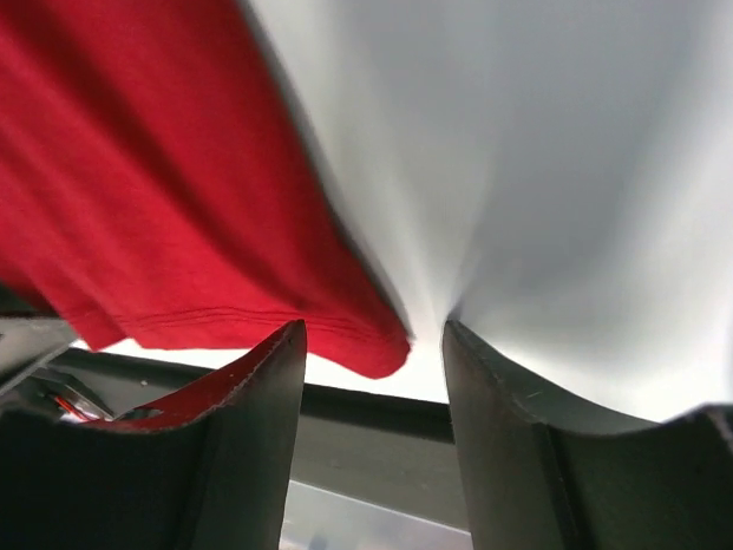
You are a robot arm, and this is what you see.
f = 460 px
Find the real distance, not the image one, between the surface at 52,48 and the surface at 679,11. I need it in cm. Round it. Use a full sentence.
Measured point to point, the surface at 52,48 and the surface at 679,11 are 16 cm apart.
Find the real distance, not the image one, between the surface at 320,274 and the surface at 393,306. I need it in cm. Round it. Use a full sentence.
Measured point to point, the surface at 320,274 and the surface at 393,306 are 3 cm apart.
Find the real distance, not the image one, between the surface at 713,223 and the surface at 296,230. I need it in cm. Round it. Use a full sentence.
Measured point to point, the surface at 713,223 and the surface at 296,230 are 11 cm apart.
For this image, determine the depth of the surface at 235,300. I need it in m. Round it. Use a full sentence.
The surface at 235,300 sits 0.19 m from the camera.
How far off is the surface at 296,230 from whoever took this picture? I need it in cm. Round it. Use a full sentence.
The depth of the surface at 296,230 is 15 cm.
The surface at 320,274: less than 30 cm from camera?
Yes.
